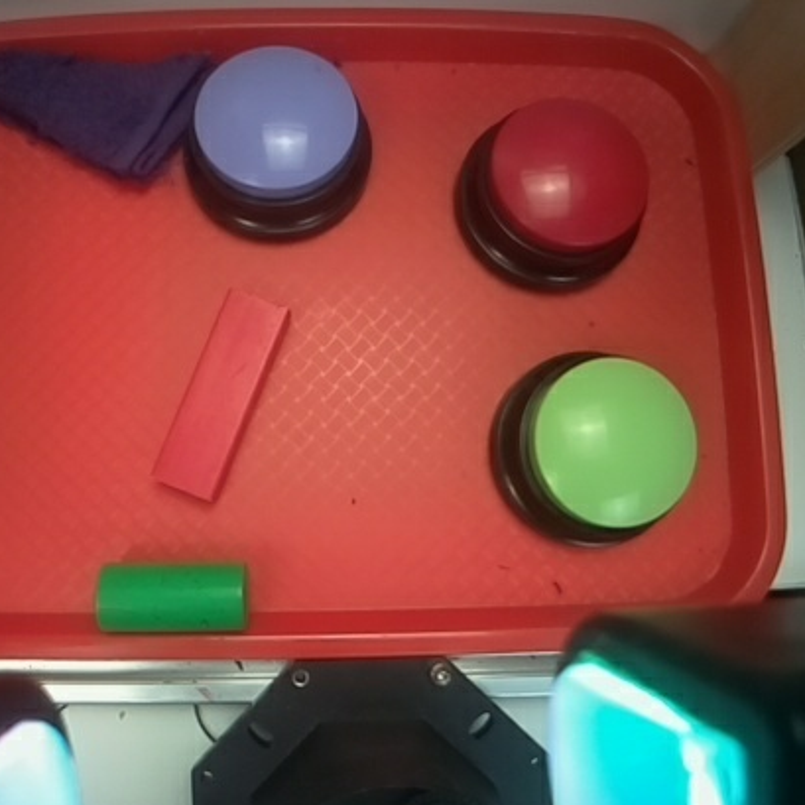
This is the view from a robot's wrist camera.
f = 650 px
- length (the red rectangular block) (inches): 3.5
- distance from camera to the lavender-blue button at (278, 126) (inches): 10.5
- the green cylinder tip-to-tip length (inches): 2.4
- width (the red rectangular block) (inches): 1.1
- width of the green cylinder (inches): 1.1
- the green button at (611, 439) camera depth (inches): 10.1
